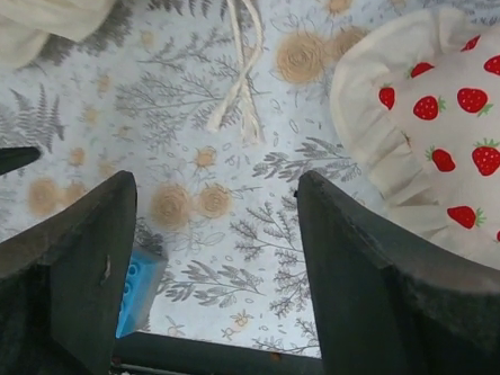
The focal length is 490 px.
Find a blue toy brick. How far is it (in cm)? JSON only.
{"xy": [145, 268], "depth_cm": 39.3}
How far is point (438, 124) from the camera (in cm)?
31.1
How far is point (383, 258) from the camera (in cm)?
8.0
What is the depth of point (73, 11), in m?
0.40
